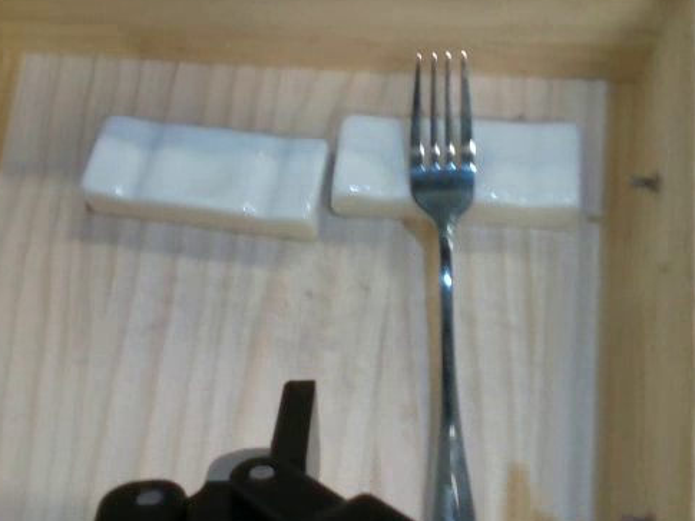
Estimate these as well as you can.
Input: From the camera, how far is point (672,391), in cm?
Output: 29.5 centimeters
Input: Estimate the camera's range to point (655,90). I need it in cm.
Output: 35.2 centimeters
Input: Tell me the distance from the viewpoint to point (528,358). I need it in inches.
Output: 14.2 inches
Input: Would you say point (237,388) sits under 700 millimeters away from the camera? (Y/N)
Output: Y
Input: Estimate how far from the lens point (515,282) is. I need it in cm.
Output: 37.0 centimeters
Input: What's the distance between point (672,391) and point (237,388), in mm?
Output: 175 millimeters
